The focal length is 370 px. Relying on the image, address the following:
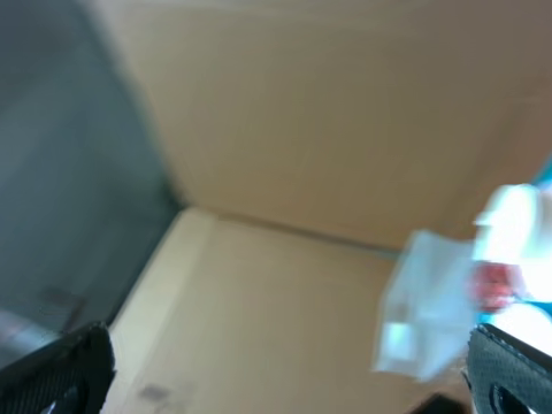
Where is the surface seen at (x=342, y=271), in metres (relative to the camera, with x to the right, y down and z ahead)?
(0.198, 0.193, 1.105)

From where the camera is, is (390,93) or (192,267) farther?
(192,267)

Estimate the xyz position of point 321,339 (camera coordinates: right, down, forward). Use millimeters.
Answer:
(122, 354, 991)

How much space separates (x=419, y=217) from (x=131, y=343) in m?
0.793

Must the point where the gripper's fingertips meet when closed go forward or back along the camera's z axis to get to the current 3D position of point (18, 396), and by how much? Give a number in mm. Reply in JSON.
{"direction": "back", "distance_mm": 30}

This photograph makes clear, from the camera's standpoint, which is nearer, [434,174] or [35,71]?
[434,174]

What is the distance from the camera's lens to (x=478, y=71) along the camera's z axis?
56.0cm

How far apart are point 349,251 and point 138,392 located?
2.186 feet

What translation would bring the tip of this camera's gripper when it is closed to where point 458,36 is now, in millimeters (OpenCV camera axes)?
(262, -282, 433)

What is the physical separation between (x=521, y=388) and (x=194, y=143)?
2.833 feet

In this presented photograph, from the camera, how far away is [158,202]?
92.11 inches

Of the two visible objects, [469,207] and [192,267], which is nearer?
[469,207]

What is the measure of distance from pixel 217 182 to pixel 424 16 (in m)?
0.624

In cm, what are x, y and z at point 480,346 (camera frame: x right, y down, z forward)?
(4.9, 3.3, 8.7)

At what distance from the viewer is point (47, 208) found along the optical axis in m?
1.698

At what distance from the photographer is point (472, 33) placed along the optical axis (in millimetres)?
520

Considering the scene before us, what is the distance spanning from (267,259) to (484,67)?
76.4 cm

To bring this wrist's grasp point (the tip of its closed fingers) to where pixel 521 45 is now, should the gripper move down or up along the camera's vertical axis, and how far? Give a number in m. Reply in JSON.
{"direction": "up", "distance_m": 0.264}

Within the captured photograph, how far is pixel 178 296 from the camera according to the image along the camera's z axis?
3.471ft

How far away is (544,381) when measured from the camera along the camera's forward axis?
0.065 m

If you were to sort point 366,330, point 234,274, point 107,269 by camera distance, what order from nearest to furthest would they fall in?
1. point 366,330
2. point 234,274
3. point 107,269

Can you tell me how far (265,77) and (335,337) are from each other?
688mm

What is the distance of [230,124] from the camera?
2.617ft

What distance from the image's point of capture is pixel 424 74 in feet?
1.927

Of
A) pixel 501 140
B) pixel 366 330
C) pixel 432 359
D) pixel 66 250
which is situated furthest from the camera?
pixel 66 250

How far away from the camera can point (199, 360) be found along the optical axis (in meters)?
0.954

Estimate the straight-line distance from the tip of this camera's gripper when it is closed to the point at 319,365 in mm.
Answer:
941
